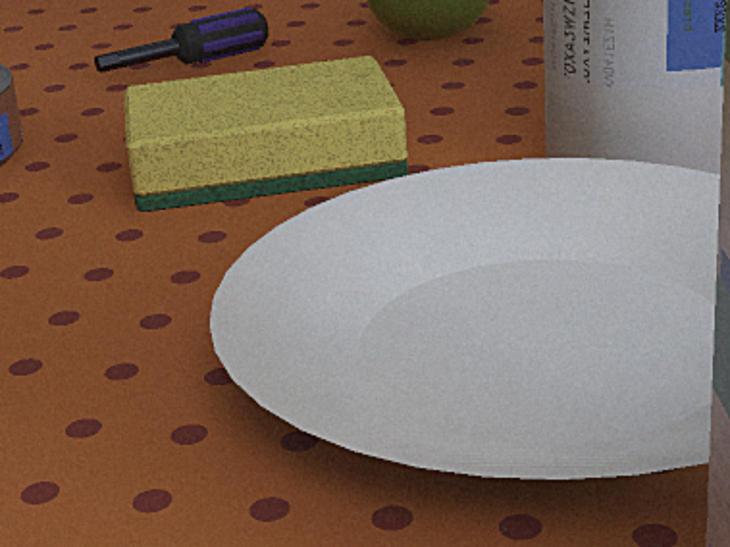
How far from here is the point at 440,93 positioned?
2.083 feet

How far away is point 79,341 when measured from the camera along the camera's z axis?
1.494ft

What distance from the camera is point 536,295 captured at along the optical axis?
0.453 meters

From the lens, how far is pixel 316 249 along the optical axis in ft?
1.525

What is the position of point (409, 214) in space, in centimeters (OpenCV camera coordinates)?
(1.5, -1.9, 48.6)

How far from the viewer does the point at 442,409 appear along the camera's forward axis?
0.398 metres

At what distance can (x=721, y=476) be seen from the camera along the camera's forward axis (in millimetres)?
275

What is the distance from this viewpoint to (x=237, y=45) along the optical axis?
69.7 cm

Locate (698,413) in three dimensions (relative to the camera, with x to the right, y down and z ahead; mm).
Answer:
(87, 36, 387)

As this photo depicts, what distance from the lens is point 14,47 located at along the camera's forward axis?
0.747 metres

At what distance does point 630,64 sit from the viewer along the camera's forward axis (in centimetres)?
50.2
